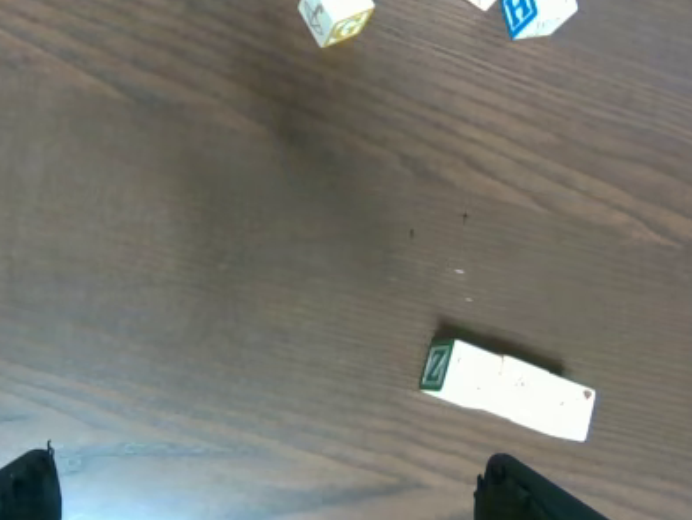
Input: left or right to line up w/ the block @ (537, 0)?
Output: right
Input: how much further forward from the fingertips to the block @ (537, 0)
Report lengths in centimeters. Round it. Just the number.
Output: 32
